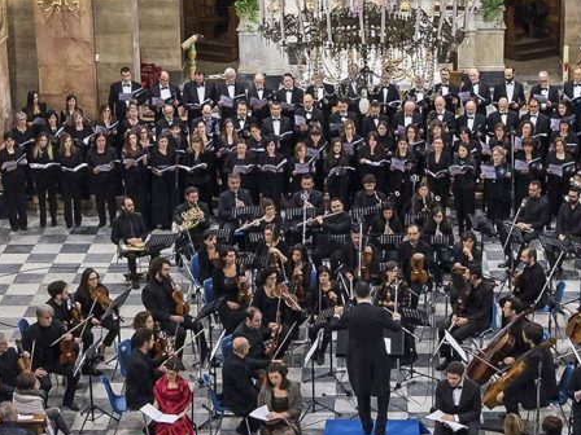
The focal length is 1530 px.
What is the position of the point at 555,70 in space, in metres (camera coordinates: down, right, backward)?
(-2.95, 5.31, -30.35)

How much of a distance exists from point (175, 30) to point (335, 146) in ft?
27.1

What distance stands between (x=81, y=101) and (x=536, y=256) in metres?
9.85

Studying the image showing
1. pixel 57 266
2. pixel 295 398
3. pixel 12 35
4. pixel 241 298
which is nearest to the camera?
pixel 295 398

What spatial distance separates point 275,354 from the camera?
16.3 metres

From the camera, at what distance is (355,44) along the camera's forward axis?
18.0m

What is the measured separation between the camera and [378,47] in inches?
710

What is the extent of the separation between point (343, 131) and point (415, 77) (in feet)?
10.5

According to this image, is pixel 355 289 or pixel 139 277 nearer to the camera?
pixel 355 289

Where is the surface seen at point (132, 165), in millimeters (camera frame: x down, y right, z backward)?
(-751, -2247, -21945)

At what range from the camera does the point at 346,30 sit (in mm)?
17986

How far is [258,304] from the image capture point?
16.9 m

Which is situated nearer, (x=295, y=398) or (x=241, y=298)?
(x=295, y=398)

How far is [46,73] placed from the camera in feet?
82.0

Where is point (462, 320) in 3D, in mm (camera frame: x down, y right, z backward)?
(1137, 1893, -16795)

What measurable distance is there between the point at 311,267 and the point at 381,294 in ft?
5.03

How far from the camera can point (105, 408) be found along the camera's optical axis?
16.9m

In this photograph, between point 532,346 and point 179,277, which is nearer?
point 532,346

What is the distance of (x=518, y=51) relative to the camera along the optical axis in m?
31.7

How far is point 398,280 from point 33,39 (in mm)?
10620

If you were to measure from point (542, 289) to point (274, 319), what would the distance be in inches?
127

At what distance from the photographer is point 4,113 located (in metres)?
24.4

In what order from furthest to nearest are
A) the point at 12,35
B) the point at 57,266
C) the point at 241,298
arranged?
the point at 12,35 → the point at 57,266 → the point at 241,298
